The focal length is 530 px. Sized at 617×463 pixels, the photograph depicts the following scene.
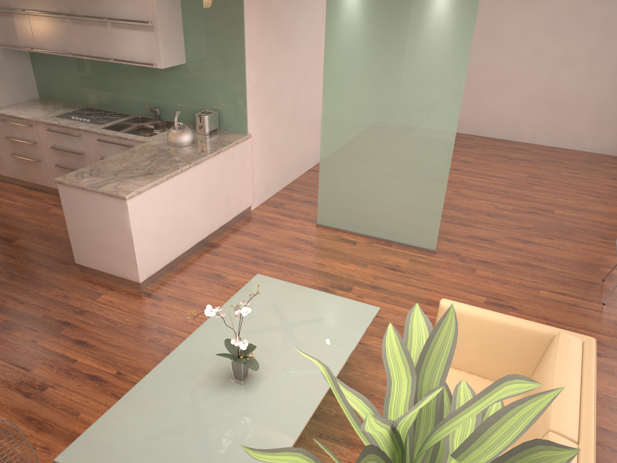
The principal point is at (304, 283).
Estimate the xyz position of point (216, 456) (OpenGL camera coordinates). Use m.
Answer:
(-0.41, -0.80, -2.46)

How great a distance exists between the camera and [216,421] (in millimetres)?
2639

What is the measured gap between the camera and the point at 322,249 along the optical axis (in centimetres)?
537

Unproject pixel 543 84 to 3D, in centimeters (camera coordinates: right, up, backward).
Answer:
(368, 306, -818)

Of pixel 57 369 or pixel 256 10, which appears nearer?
pixel 57 369

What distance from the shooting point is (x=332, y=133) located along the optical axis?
5242 millimetres

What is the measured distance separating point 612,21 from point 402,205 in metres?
4.93

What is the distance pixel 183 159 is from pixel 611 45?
21.4ft

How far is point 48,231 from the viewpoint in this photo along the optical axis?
5556 millimetres

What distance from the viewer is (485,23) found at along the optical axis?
320 inches

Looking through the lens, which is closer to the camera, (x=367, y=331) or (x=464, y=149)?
(x=367, y=331)

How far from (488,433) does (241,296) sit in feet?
9.17

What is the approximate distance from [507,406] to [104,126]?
5.75 m

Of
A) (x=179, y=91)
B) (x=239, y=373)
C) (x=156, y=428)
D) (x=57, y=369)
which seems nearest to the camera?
(x=156, y=428)

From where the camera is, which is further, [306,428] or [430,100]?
[430,100]

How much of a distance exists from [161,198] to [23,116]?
8.64 feet

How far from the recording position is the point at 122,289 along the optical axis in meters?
4.66

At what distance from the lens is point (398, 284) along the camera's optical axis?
4839 millimetres

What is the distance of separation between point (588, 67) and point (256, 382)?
762cm

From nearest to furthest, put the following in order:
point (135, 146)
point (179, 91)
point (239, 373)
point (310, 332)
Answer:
1. point (239, 373)
2. point (310, 332)
3. point (135, 146)
4. point (179, 91)

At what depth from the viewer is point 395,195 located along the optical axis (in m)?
5.27

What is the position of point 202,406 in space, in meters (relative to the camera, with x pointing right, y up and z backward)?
(-0.52, -0.63, -2.72)

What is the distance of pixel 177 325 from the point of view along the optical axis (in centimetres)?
423
